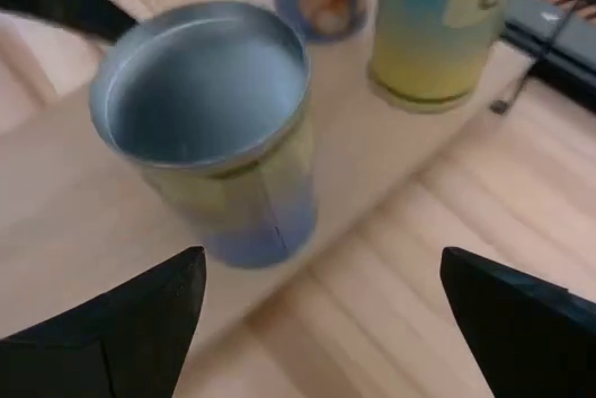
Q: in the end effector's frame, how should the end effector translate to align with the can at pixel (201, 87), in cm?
left by 4.0 cm, up by 4.8 cm
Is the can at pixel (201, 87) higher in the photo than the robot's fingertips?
yes
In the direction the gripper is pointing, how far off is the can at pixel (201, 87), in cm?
2.5 cm
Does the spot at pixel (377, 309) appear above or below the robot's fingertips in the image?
below
